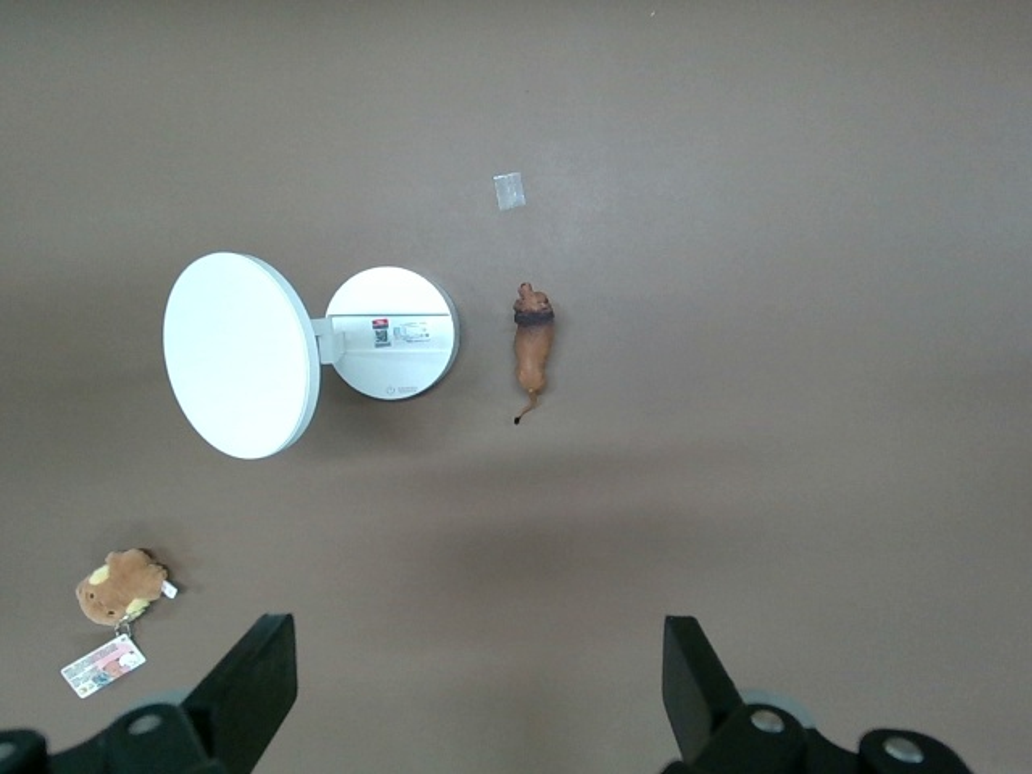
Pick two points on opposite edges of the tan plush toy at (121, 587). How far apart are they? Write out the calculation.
Physical size: about 5.9 cm
Opposite edges: (101, 566), (143, 610)
Size in the image = sqrt((143 - 101)^2 + (610 - 566)^2) = 61 px
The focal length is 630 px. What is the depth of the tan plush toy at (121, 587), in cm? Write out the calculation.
Distance = focal length * physical size / size in the image = 630 * 5.9 / 61 = 60.9 cm
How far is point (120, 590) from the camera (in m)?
0.602
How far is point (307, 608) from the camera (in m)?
0.626
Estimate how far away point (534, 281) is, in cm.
57.0
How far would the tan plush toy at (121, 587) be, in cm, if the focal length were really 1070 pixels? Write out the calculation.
Distance = focal length * physical size / size in the image = 1070 * 5.9 / 61 = 103.5 cm
